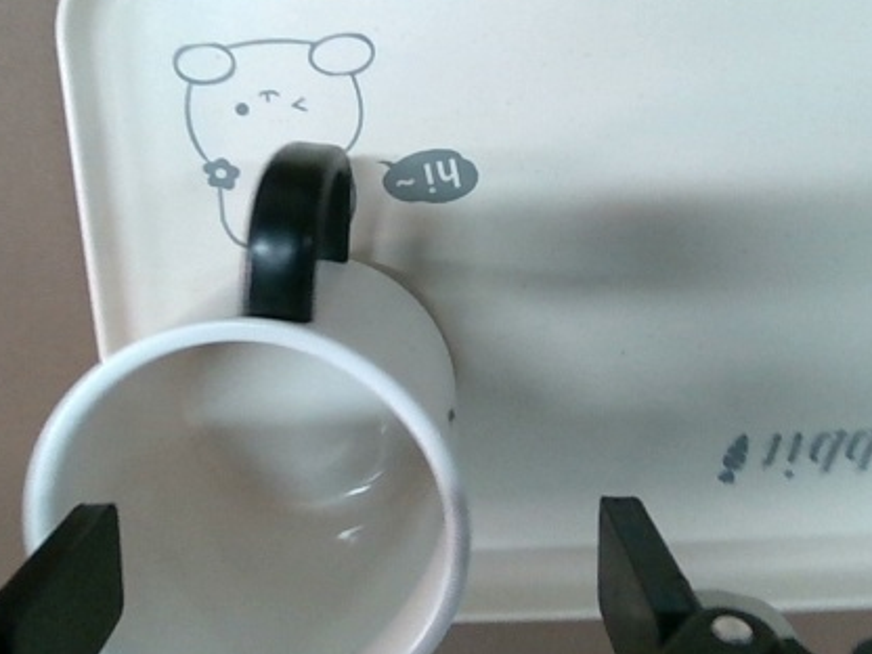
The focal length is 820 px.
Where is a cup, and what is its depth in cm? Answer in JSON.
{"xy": [267, 445], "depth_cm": 25.4}
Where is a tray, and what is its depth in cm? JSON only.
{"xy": [709, 145], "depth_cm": 24.1}
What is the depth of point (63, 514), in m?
0.18
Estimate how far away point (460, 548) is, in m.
0.18
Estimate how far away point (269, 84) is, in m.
0.24
